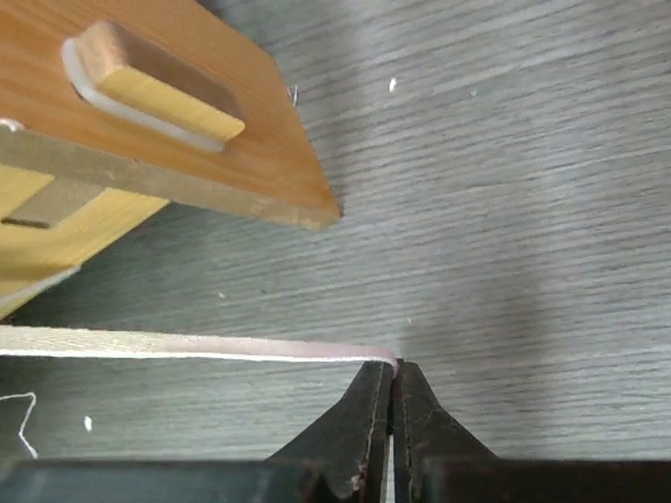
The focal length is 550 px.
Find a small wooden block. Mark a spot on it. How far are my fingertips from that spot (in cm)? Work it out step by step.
Where the fingertips would meet: at (392, 370), depth: about 14.9 cm
Small wooden block: at (136, 73), depth: about 9.3 cm
Forward = object depth - fingertip depth = 9.3 - 14.9 = -5.6 cm
Right of the fingertips: about -4.2 cm
Down from the fingertips: about -5.7 cm
Straight-line distance = sqrt(forward^2 + right^2 + down^2) = sqrt((-5.6)^2 + (-4.2)^2 + (-5.7)^2) = 9.0 cm
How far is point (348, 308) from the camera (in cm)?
17.8
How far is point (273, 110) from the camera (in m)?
0.164
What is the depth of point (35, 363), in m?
0.226
